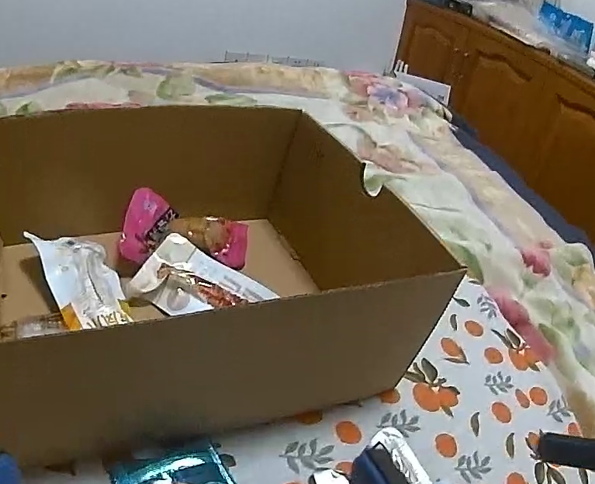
Q: Give the depth of the teal packet at (173,472) relative to the camera.
A: 243 mm
Q: Which has more distance from the camera: the point at (288,8) or the open cardboard box at (192,370)?
A: the point at (288,8)
Q: Depth comparison between the point at (472,14) and the point at (253,308): which is farther?
A: the point at (472,14)
Q: Need depth of the point at (133,339) from the camera.
A: 190 mm
Q: What's the depth to the point at (465,452)?
A: 329 mm
Q: Where along the depth axis is the point at (67,270), counting from the camera?
A: 336 mm
Q: Could you estimate how far the point at (541,466) is from the camera?
A: 336 mm
